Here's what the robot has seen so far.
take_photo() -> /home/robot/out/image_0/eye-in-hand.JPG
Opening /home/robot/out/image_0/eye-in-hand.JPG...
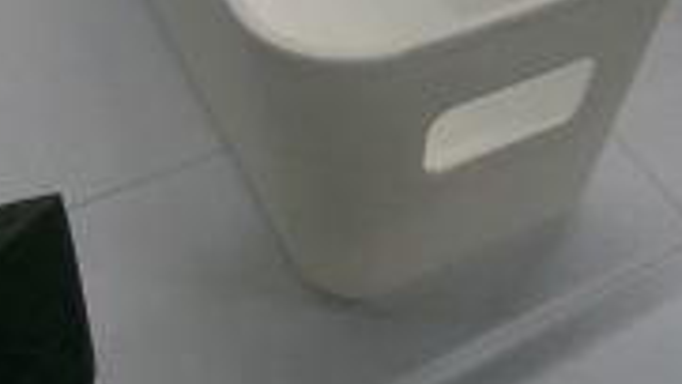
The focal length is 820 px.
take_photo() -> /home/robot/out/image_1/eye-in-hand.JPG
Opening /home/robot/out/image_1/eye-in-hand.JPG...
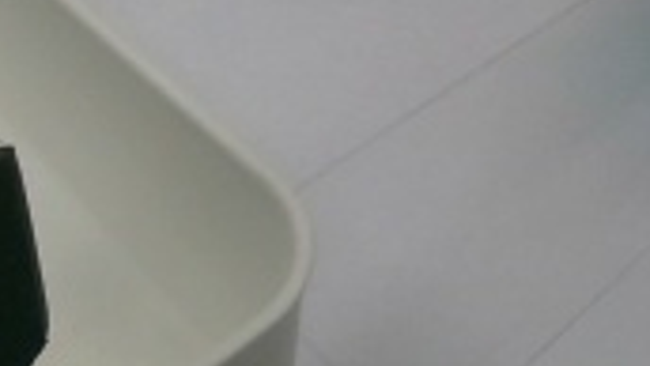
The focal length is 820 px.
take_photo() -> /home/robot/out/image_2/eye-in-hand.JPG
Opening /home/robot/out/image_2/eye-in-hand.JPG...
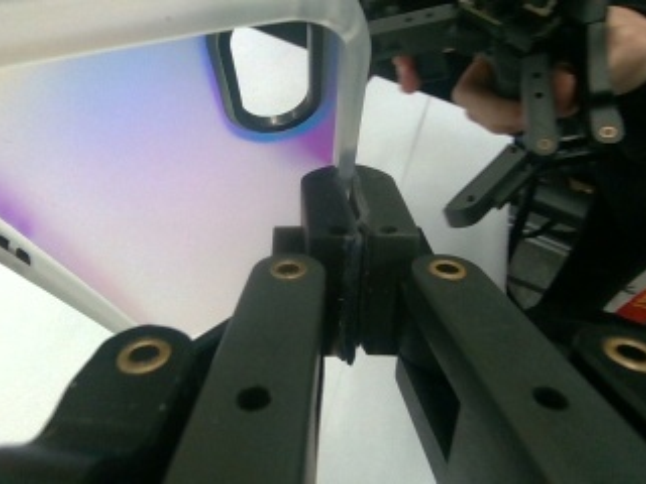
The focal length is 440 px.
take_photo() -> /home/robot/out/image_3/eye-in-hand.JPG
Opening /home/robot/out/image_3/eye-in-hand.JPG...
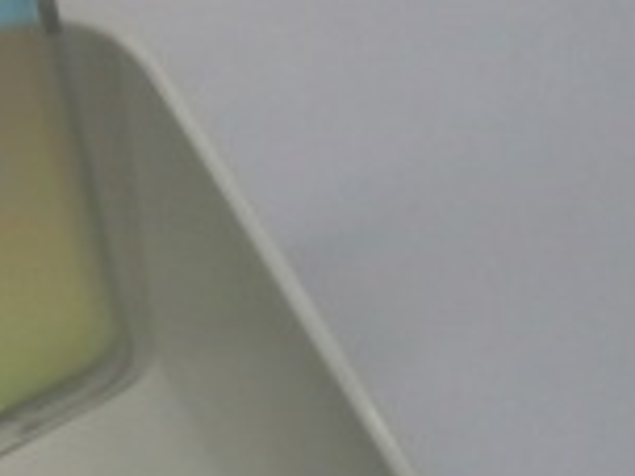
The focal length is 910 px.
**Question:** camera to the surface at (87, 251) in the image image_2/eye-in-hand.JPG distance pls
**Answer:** About 0.149 m.

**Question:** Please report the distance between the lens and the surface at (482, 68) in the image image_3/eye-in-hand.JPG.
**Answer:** Somewhere near 0.296 m.

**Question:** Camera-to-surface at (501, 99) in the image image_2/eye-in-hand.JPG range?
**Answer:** About 0.237 m from the camera.

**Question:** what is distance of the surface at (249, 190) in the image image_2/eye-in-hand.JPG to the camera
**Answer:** The surface at (249, 190) in the image image_2/eye-in-hand.JPG sits about 0.150 m away.

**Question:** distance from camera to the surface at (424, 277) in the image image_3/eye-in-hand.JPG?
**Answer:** Looks like 0.250 m.

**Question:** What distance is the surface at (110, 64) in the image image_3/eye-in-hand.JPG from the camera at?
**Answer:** It's about 0.158 m away.

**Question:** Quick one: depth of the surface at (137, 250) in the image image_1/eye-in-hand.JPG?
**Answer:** That's 0.246 m.

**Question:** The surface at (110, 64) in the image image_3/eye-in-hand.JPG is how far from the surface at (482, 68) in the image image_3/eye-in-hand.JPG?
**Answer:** It's about 0.165 m.

